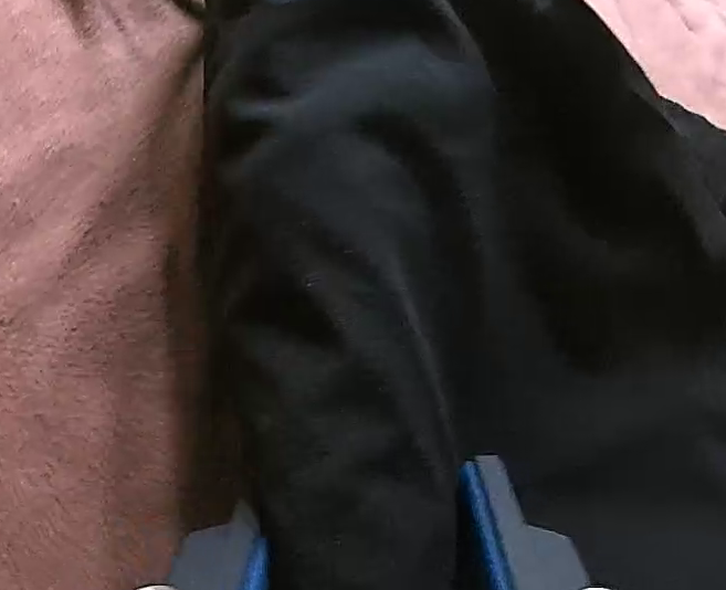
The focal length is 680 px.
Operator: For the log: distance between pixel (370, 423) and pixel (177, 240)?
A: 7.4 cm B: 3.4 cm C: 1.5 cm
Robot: A: 7.4 cm
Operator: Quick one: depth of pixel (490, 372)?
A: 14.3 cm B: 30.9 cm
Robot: A: 14.3 cm
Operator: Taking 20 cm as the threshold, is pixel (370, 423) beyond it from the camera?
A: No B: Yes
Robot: A: No
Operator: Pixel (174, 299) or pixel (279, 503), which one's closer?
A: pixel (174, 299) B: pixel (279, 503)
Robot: B: pixel (279, 503)
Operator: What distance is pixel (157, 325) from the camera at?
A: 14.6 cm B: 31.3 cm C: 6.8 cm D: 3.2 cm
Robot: A: 14.6 cm
